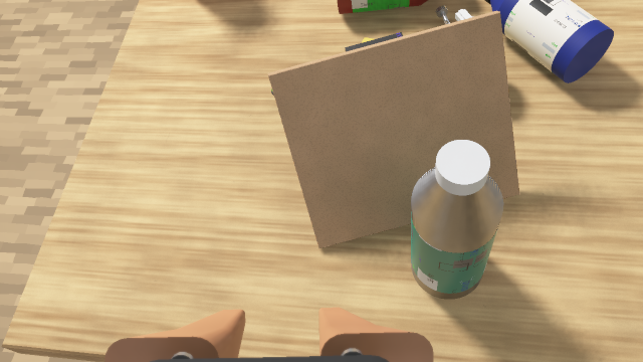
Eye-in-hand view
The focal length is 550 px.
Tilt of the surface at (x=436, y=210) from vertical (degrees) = 27
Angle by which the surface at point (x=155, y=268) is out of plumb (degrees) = 90
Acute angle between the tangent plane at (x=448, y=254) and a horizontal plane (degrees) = 90
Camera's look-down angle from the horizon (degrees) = 59
